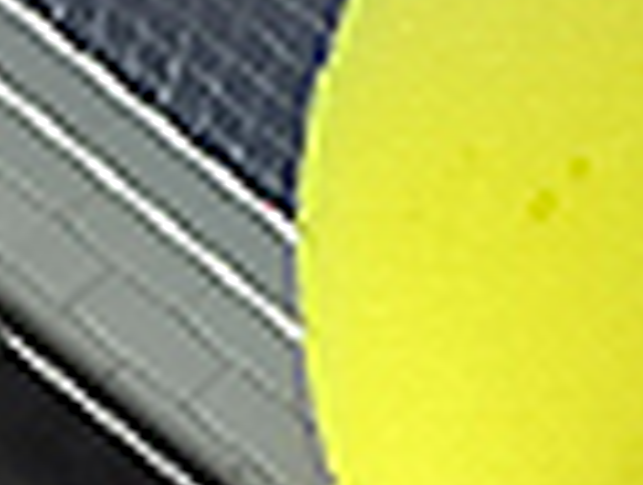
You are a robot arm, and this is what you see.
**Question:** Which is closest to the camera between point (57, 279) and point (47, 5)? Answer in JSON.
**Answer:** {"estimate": "point (57, 279)"}

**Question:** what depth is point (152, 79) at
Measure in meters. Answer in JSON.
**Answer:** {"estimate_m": 1.098}

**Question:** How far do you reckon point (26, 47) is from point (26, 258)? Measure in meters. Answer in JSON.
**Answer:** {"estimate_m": 0.282}

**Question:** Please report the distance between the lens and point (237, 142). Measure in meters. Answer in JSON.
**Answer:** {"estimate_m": 1.071}

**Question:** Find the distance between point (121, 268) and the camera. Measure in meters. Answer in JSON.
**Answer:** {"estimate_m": 1.005}

